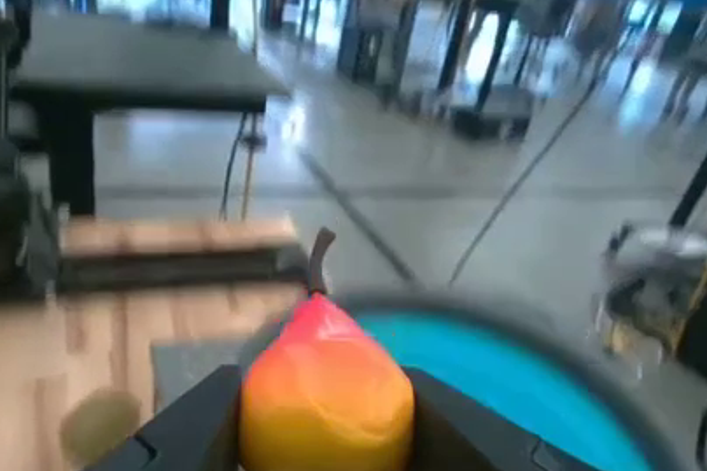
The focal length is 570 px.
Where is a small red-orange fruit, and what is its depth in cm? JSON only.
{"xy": [326, 408], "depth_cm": 8.9}
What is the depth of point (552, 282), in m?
2.612
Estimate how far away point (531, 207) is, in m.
3.324
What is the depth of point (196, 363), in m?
0.370
